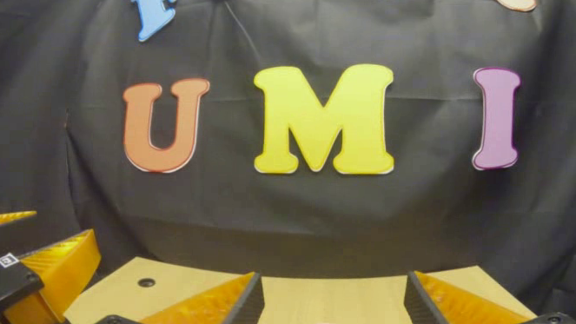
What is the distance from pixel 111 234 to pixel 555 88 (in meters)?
1.552

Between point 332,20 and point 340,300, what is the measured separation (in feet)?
2.732

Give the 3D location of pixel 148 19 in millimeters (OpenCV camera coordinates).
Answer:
(-489, -527, 740)

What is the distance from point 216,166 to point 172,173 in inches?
5.73

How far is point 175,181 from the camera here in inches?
30.10

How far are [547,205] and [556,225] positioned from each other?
100 millimetres

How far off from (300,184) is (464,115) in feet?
1.550

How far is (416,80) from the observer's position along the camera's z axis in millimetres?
625

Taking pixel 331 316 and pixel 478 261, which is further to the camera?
pixel 478 261

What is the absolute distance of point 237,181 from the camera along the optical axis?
2.426ft

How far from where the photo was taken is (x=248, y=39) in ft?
2.304

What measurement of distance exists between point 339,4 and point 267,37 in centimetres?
22.4

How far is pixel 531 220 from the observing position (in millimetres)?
580

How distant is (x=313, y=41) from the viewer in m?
0.668

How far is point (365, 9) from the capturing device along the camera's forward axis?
2.075 ft

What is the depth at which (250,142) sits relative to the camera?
0.728m

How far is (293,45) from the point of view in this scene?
0.679 m

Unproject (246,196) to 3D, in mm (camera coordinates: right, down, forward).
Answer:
(-113, 105, 738)

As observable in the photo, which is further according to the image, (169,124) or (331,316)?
(169,124)

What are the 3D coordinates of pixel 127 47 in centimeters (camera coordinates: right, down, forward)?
(-56.3, -42.7, 76.1)
